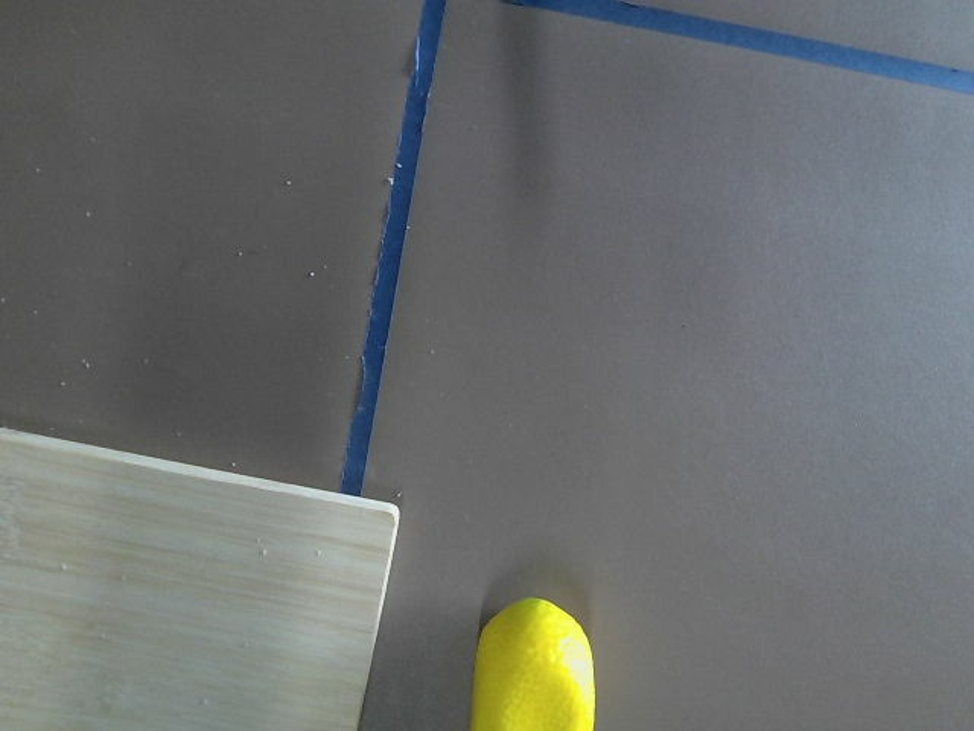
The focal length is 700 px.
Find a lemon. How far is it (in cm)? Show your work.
Location: (533, 670)
Opposite edges: (475, 664), (592, 664)
Apparent size = 592 - 475 = 117 px
True size ≈ 5.1 cm
Distance from the camera = focal length * true size / apparent size = 700 * 5.1 / 117 = 30.5 cm
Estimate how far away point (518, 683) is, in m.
0.29
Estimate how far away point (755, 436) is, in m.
0.34
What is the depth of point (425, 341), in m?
0.33
